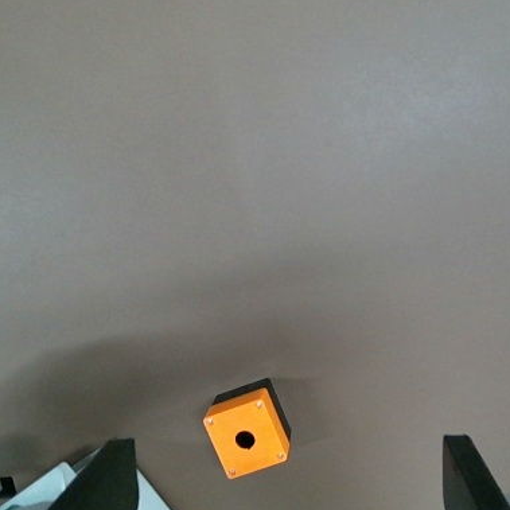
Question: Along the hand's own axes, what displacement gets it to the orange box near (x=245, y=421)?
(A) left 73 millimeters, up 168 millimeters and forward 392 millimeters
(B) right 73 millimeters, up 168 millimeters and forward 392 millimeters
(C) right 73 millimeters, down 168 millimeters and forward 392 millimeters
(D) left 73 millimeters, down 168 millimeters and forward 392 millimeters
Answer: (D) left 73 millimeters, down 168 millimeters and forward 392 millimeters

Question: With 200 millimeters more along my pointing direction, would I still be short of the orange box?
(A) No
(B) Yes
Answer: (B) Yes

